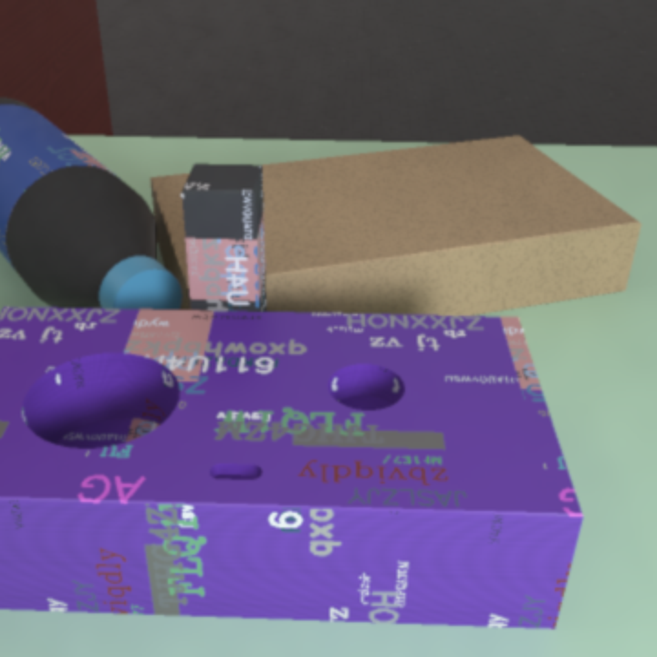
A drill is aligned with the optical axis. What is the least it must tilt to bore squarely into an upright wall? ~33°
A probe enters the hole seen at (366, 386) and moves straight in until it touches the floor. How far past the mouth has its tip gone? ~1.3cm
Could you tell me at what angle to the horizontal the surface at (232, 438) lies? ~0°
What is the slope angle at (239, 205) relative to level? ~90°
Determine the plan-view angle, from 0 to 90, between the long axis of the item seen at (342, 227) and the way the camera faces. ~72°
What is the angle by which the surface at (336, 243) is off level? ~0°
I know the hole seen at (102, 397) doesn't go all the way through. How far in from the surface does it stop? ~2.8cm
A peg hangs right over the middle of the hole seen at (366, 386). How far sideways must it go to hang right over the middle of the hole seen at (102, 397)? ~8.3cm
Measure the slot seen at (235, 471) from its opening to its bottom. ~0.4cm
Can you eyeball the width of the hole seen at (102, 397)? ~4.8cm
